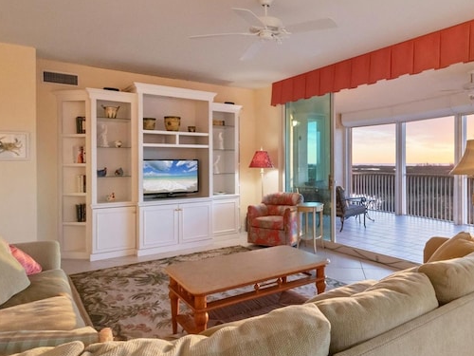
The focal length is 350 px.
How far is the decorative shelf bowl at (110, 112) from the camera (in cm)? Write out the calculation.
Edge pixels: (101, 106), (119, 106)
Real span: about 24.5 cm
Span in pixels = 119 - 101 = 18 px
Distance from the camera = focal length * real span / span in pixels = 350 * 24.5 / 18 = 476.4 cm
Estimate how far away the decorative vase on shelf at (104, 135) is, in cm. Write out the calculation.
Edge pixels: (102, 123), (104, 147)
Real span: about 32.5 cm
Span in pixels = sqrt((104 - 102)^2 + (147 - 123)^2) = 24 px
Distance from the camera = focal length * real span / span in pixels = 350 * 32.5 / 24 = 474.0 cm
